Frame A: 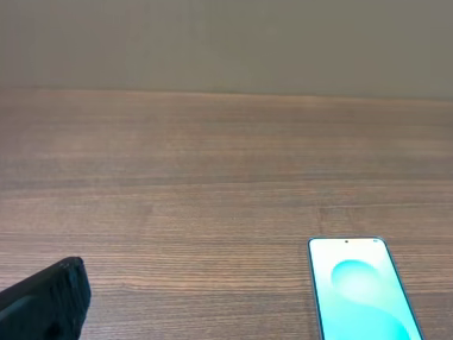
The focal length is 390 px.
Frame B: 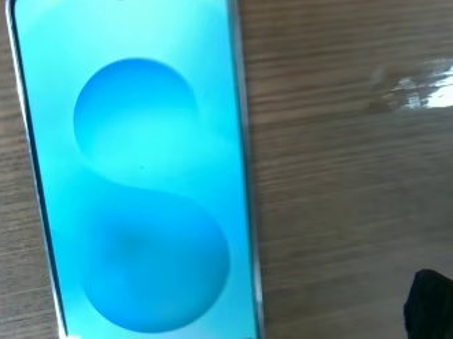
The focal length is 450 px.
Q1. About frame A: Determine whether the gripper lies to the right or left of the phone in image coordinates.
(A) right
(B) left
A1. (B)

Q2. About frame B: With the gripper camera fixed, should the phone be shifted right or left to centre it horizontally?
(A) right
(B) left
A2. (A)

